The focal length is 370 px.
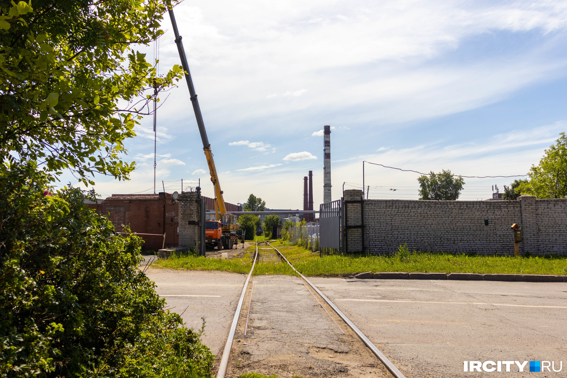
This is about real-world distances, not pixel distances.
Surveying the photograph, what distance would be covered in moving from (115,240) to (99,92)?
1353 millimetres

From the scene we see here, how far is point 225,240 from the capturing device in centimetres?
2744

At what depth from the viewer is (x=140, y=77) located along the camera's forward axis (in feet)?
12.6

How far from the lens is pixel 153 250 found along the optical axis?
21562 mm

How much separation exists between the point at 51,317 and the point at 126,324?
2.79 ft

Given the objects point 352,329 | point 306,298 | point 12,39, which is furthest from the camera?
point 306,298

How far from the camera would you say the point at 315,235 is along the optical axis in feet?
77.2

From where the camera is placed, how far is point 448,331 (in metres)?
5.82

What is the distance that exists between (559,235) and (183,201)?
17114mm

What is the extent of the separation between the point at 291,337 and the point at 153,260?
912cm

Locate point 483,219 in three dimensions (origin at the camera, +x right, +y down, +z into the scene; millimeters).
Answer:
(8956, 1348, 16453)

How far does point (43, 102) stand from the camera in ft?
7.65

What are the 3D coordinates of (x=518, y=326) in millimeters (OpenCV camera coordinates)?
(3905, 2293, 6117)

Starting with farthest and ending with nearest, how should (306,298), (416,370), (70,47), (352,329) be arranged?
(306,298)
(352,329)
(416,370)
(70,47)

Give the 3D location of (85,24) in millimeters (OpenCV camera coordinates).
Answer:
(-1726, -1433, 3207)

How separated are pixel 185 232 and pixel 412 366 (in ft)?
47.9

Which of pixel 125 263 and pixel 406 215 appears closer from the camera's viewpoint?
pixel 125 263

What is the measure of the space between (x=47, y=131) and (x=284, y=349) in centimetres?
381

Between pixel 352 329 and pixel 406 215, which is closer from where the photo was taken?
pixel 352 329

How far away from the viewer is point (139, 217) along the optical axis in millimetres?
22203

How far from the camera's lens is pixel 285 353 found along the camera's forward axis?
4.80 meters

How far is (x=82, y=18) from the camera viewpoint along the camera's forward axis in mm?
3168
